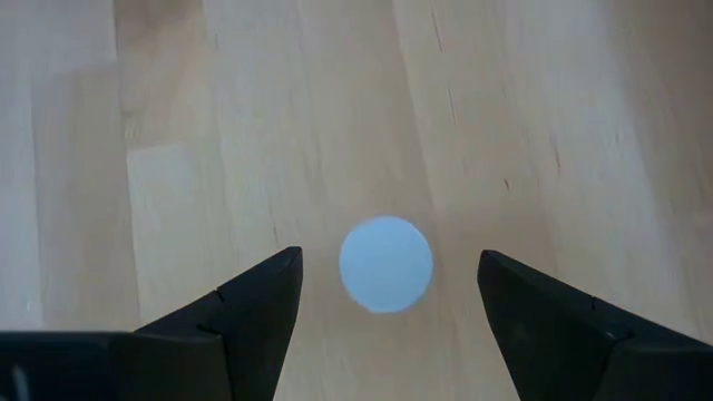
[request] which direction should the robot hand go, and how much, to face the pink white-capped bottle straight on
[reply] Left by 0.3 cm, up by 0.6 cm.
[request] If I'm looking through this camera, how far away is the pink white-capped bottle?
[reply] Around 9.9 cm.
